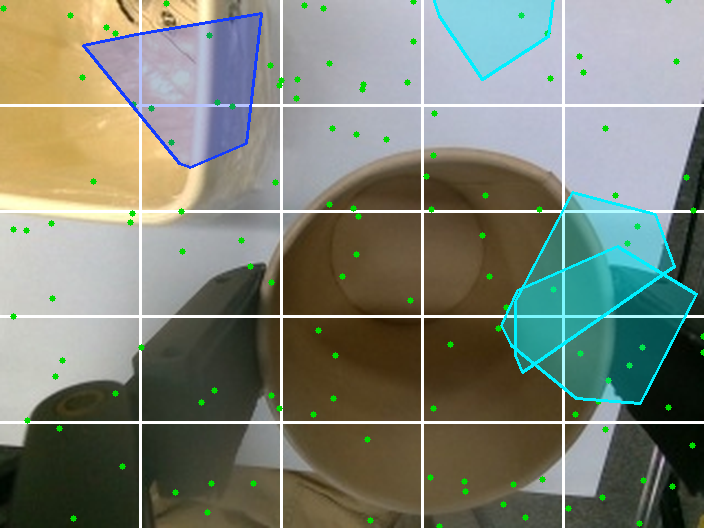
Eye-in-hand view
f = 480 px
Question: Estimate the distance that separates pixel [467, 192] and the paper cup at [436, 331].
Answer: 1.9 in

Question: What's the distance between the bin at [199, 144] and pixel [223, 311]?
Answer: 6.4 in

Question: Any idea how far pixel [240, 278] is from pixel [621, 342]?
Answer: 2.9 in

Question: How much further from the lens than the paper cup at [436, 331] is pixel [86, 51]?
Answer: 7.2 in

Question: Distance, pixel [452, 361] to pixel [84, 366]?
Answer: 15.4 in

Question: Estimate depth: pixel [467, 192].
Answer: 5.8 in

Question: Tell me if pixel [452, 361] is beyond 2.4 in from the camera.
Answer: Yep

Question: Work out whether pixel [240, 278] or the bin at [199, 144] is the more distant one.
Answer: The bin at [199, 144]

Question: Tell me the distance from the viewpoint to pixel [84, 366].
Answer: 16.7 in

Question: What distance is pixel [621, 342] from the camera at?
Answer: 3.4 in

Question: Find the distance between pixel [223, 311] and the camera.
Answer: 3.1 in

